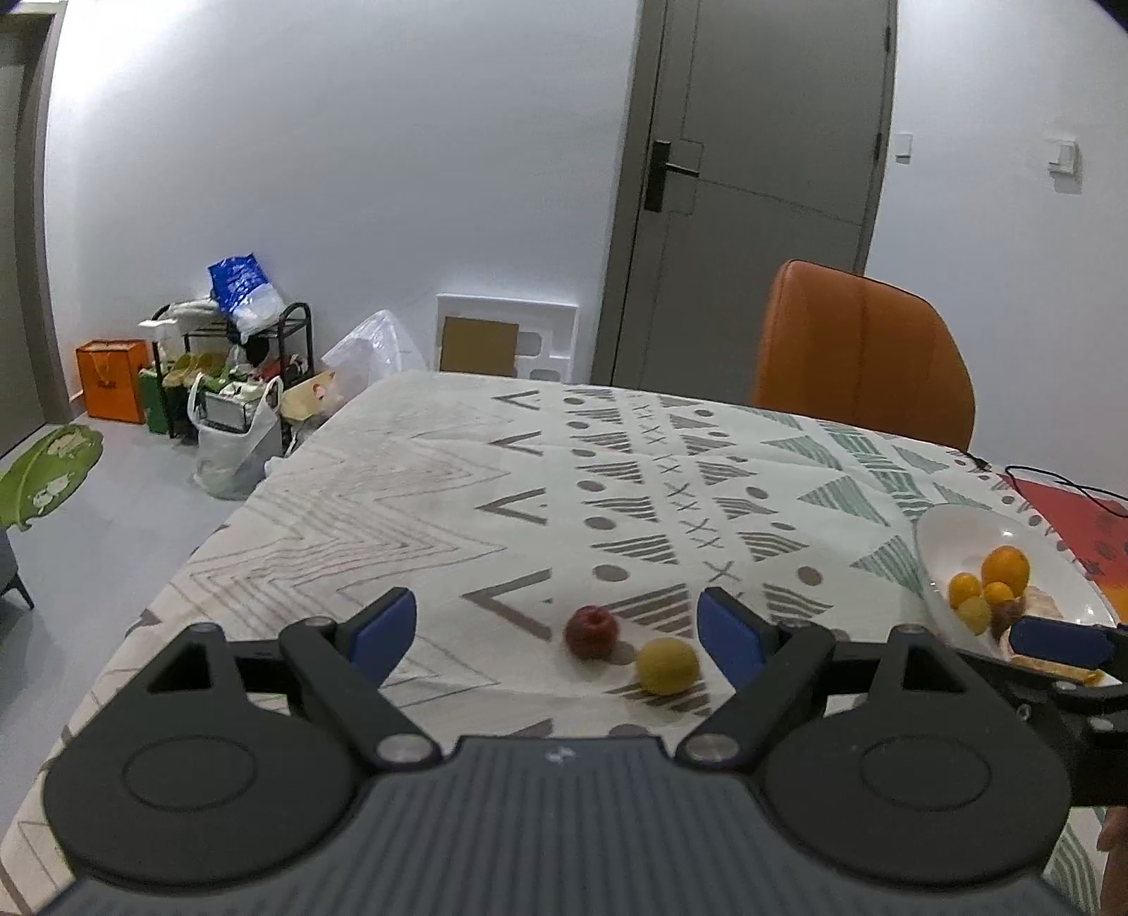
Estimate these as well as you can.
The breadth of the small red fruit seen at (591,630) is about 2.5 centimetres.
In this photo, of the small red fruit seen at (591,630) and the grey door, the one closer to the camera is the small red fruit.
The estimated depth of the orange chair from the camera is 74.2 centimetres.
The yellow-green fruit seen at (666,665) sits 20.6 centimetres from the camera.
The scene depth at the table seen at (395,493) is 31.7 centimetres.
